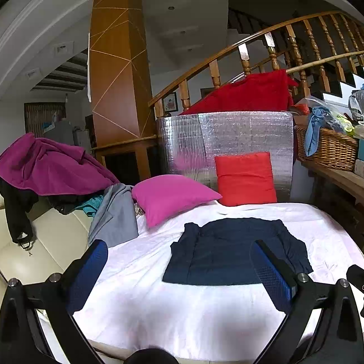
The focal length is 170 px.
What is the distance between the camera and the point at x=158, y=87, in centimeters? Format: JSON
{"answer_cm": 424.5}
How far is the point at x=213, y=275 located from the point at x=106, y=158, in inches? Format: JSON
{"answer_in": 43.4}
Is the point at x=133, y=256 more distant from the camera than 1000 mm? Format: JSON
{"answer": false}
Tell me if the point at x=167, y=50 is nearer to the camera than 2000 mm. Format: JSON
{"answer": false}
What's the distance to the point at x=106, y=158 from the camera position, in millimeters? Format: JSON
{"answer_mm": 1201}
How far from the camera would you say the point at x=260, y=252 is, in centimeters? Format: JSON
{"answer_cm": 9.2}
